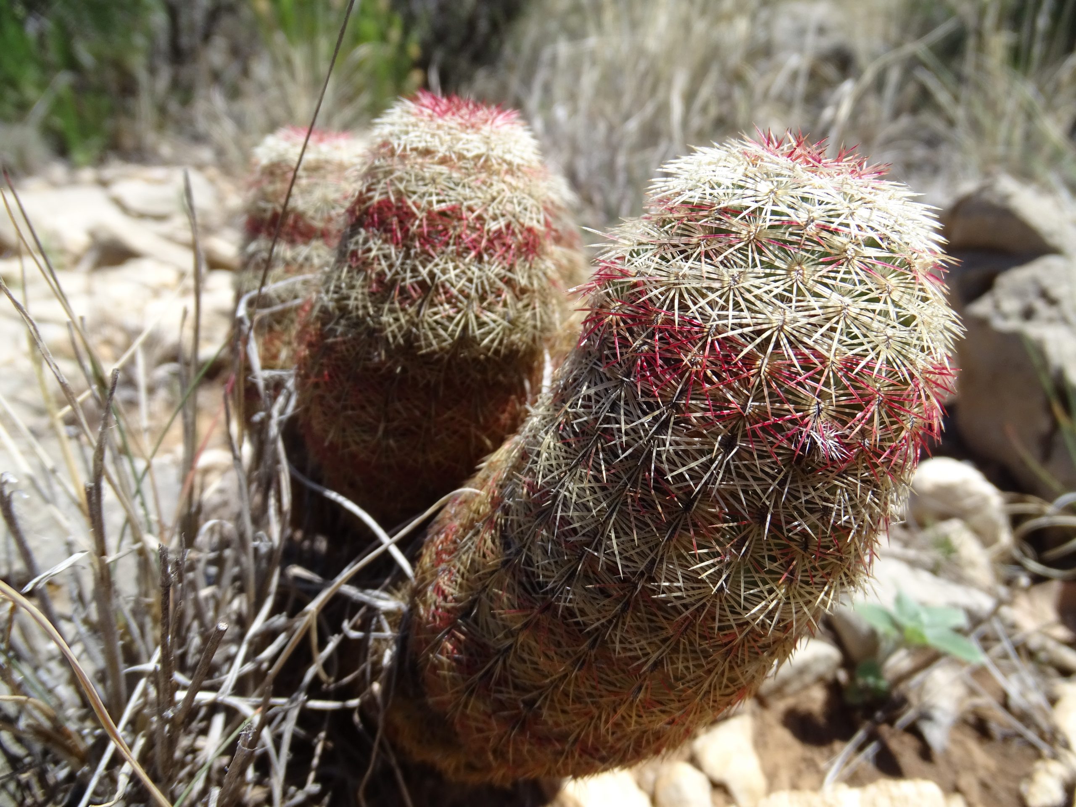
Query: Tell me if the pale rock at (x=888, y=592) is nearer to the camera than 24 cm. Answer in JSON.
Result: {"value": false}
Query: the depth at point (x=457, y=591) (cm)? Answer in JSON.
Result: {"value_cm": 24.5}
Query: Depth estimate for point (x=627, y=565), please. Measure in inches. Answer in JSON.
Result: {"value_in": 8.4}
